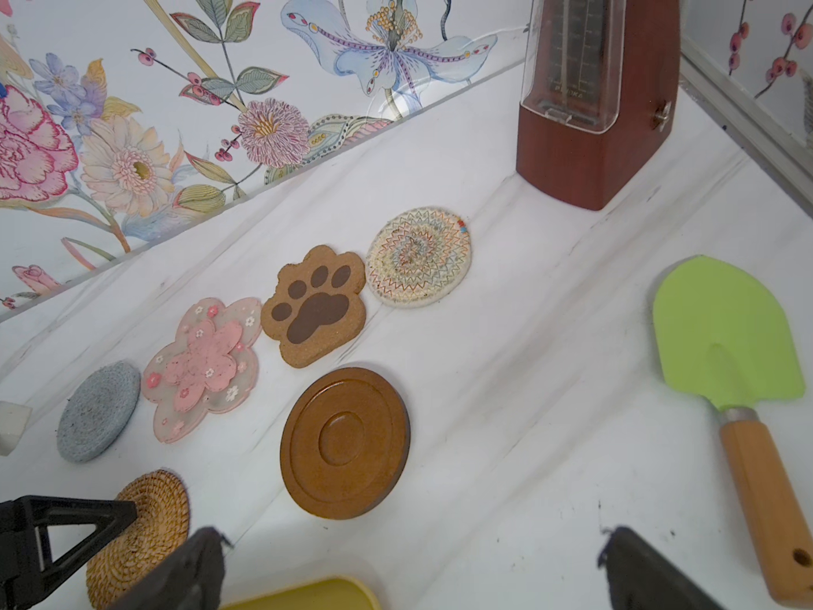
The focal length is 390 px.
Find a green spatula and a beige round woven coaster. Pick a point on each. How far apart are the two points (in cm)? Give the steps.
Green spatula: at (722, 331), depth ≈ 24.9 cm
Beige round woven coaster: at (155, 533), depth ≈ 33.1 cm
Difference in the image plane ≈ 44.7 cm
Depth difference = 33.1 − 24.9 = 8.2 cm
Distance = √(difference in the image plane² + depth difference²) = √(44.7² + 8.2²) = 45.4 cm
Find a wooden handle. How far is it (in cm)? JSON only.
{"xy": [791, 565], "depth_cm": 17.1}
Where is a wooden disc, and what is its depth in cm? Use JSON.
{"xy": [344, 439], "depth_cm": 30.6}
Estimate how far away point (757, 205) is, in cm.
27.9
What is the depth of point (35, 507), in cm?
27.0
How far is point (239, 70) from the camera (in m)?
0.447
